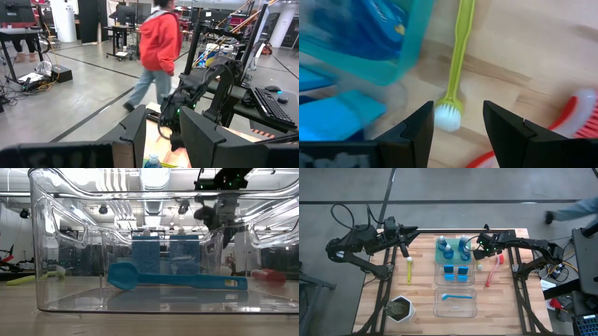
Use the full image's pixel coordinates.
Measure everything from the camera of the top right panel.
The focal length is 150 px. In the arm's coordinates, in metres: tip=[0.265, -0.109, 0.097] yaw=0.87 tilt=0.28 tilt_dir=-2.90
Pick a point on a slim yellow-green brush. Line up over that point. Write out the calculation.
Slim yellow-green brush: at (455, 70)
Spot straight below the gripper: (472, 82)
Offset right in the picture ≈ -0.020 m
Offset up in the picture ≈ 0.018 m
Picture right, in the arm's axes = (cos(yaw), sin(yaw)) = (cos(0.87), sin(0.87)) = (0.645, 0.764)
Picture up, in the arm's axes = (-sin(yaw), cos(yaw)) = (-0.764, 0.645)
Move = offset right × picture right + offset up × picture up = -0.020 × (0.645, 0.764) + 0.018 × (-0.764, 0.645) = (-0.027, -0.004) m
Target = tip + move = (0.265, -0.109) + (-0.027, -0.004) = (0.238, -0.113) m
Length of the move = √((-0.027)² + (-0.004)²) = 0.027 m
Lined up already (within 0.02 m)? 0.027 ≥ 0.02, so no
